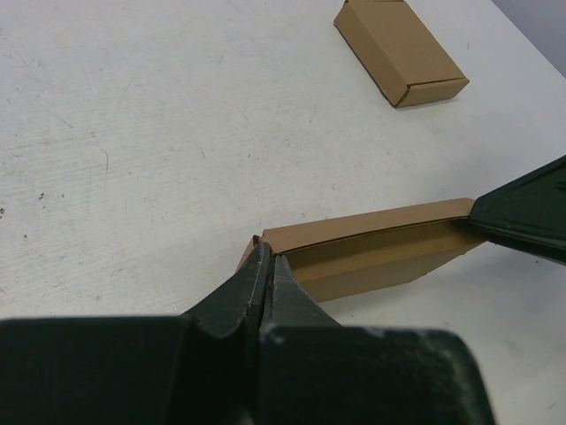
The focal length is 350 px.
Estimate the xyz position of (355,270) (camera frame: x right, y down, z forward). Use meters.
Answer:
(0.037, 0.027, 0.176)

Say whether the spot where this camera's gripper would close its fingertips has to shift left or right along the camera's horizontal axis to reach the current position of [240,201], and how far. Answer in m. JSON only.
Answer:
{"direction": "left", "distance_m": 0.024}

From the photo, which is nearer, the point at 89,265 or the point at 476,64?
the point at 89,265

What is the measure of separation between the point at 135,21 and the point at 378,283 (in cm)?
30.7

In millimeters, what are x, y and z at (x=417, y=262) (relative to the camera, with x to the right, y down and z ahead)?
(77, 26, 196)

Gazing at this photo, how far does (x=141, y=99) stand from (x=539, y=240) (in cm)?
27.8

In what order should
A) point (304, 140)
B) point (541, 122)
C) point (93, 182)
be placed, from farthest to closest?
point (541, 122), point (304, 140), point (93, 182)

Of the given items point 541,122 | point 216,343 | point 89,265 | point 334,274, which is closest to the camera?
point 216,343

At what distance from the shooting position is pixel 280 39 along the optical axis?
34.8cm

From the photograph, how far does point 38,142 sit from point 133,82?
8.6 centimetres

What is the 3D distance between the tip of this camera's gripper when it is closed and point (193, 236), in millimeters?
102

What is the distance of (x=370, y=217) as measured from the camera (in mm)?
179

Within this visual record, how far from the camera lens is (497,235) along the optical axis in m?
0.181

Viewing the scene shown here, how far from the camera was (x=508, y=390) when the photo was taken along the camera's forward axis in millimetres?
238

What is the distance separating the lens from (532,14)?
0.524m

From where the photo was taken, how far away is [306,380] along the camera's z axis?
30 mm

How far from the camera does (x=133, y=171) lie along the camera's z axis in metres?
0.247

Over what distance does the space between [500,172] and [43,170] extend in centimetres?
38.8

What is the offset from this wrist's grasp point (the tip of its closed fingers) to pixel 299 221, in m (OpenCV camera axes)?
(0.019, -0.013, 0.110)

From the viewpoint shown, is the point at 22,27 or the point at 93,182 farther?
the point at 22,27

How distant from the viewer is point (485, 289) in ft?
0.890

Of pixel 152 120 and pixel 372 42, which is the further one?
pixel 372 42

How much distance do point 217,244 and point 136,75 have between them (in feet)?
0.534

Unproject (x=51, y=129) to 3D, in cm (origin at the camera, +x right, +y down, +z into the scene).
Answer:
(-16.4, -6.2, 24.6)

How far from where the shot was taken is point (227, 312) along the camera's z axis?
8.1 centimetres

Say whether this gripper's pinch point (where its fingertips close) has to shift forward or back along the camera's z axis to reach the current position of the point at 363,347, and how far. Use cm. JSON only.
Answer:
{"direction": "back", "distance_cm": 11.7}

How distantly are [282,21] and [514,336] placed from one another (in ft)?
1.170
